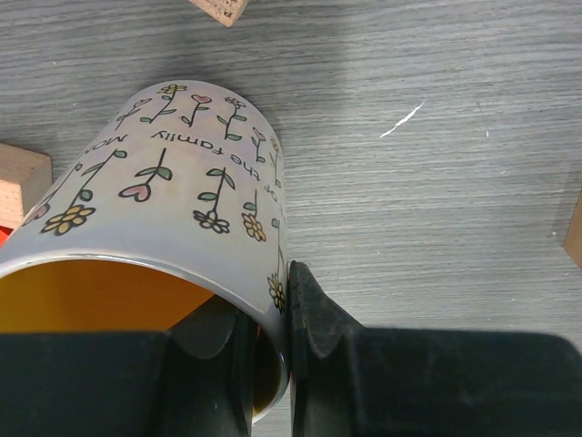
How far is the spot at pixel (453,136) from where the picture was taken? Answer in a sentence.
From the viewpoint of this photo, the spot at pixel (453,136) is 19.1 cm away.
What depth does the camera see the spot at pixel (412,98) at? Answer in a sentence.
The distance from the camera to the spot at pixel (412,98) comes out to 18.1 cm.
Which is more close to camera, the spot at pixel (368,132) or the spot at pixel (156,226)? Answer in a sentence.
Depth-wise, of the spot at pixel (368,132) and the spot at pixel (156,226), the nearer is the spot at pixel (156,226).
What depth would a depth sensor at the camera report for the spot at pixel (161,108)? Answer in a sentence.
Measured from the camera, the spot at pixel (161,108) is 13.9 cm away.
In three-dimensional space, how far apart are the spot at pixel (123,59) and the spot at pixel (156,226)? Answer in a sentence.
distance from the spot at pixel (123,59) to the spot at pixel (156,226) is roughly 12.0 cm
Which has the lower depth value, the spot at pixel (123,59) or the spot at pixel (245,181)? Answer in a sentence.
Between the spot at pixel (123,59) and the spot at pixel (245,181), the one more in the foreground is the spot at pixel (245,181).
